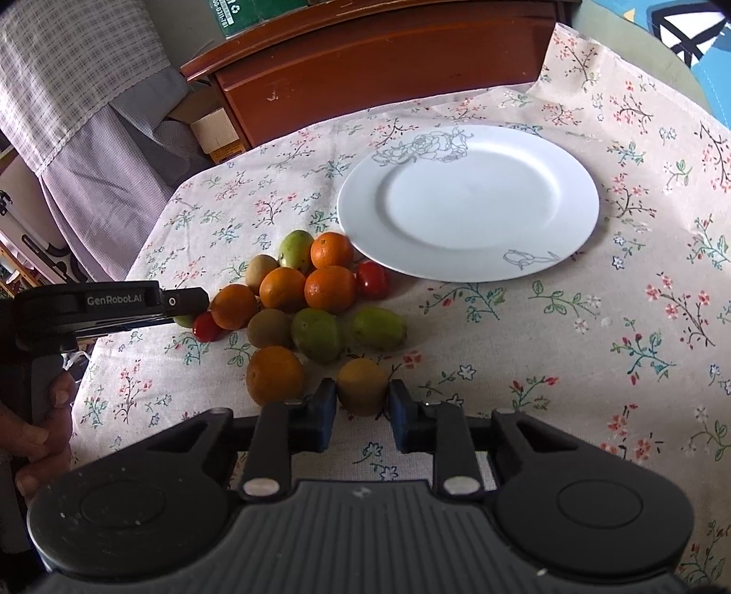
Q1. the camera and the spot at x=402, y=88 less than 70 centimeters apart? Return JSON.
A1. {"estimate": true}

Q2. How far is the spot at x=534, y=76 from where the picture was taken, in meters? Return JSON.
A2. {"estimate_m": 0.305}

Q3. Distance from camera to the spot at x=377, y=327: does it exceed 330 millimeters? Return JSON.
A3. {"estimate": false}

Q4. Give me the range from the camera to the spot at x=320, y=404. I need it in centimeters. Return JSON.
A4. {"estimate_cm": 10.9}

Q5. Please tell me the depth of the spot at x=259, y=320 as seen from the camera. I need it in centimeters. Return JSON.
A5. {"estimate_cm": 19.8}

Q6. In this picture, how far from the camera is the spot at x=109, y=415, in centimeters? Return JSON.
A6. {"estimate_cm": 21.6}

